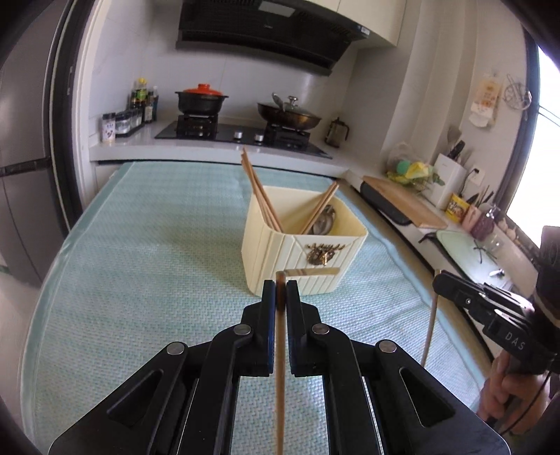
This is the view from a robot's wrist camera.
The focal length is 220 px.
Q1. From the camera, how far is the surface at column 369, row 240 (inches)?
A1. 20 in

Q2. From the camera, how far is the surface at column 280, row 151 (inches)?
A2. 31 in

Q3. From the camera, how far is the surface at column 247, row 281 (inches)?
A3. 13 in

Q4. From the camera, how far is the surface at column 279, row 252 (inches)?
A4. 10 in

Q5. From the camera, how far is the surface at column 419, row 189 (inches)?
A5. 35 in

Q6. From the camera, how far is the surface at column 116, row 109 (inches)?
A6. 25 in

